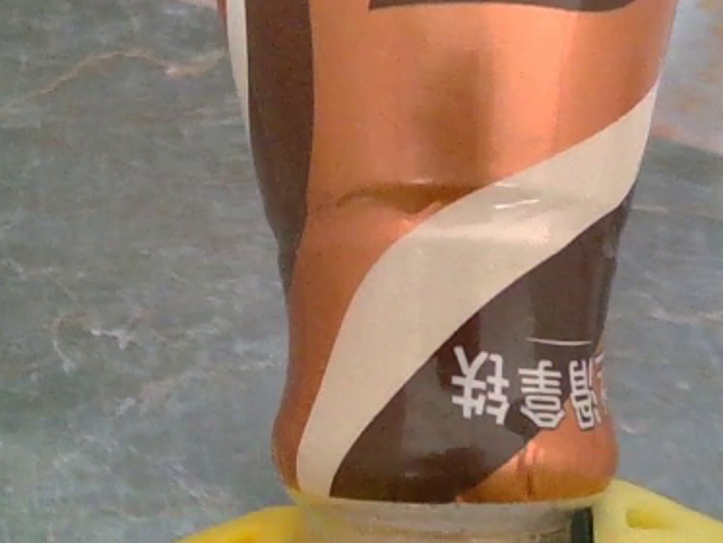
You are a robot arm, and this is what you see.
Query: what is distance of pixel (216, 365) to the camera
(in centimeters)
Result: ~36.8 centimeters.
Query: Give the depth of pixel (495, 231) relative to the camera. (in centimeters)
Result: ~6.6 centimeters.
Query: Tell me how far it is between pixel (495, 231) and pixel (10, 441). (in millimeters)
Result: ~327 millimeters.
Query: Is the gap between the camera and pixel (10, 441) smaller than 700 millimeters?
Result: Yes.
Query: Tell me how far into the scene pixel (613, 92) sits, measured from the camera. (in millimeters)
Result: ~68 millimeters.
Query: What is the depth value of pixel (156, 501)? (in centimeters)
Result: ~33.7 centimeters.
